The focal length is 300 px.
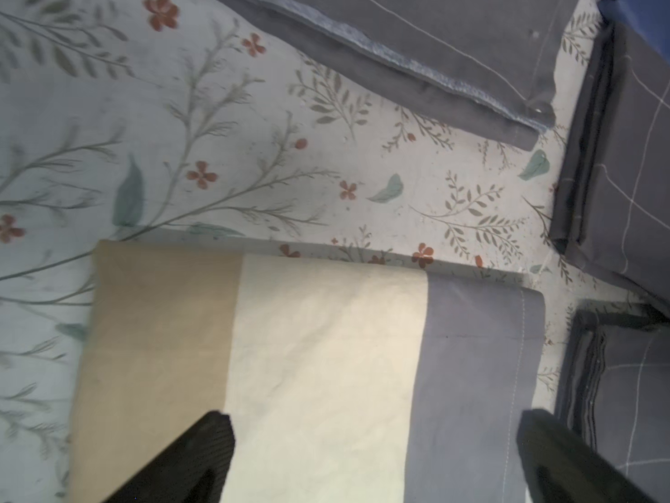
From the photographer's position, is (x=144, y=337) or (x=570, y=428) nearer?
(x=144, y=337)

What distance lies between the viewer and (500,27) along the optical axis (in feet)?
0.594

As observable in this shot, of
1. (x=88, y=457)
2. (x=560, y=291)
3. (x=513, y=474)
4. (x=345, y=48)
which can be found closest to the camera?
(x=88, y=457)

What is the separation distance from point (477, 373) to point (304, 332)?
12.5cm

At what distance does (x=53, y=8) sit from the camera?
0.527 ft

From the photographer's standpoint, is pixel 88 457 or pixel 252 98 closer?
pixel 88 457

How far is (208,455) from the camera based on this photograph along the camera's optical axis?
0.293ft

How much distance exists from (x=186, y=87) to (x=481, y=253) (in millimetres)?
211

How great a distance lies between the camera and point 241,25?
0.177 m

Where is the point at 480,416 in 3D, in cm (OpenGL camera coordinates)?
(10.3, -10.9, -20.3)

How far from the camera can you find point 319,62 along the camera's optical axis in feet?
0.608

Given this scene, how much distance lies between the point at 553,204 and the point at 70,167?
12.25 inches

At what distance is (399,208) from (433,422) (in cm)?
13.5

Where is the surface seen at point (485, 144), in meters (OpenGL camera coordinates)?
(0.113, 0.075, -0.214)

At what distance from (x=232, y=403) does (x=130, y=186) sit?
116mm

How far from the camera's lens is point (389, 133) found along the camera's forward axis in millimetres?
198

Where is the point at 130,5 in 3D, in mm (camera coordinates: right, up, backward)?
(-101, 115, -166)

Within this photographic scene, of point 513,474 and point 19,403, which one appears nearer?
point 19,403

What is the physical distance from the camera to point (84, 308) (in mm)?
167

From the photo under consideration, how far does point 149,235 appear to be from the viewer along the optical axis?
17.2cm

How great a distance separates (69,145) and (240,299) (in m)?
0.105

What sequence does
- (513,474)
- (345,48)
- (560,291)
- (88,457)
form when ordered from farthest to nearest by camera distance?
1. (560,291)
2. (513,474)
3. (345,48)
4. (88,457)

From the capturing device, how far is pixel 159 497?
0.071 meters
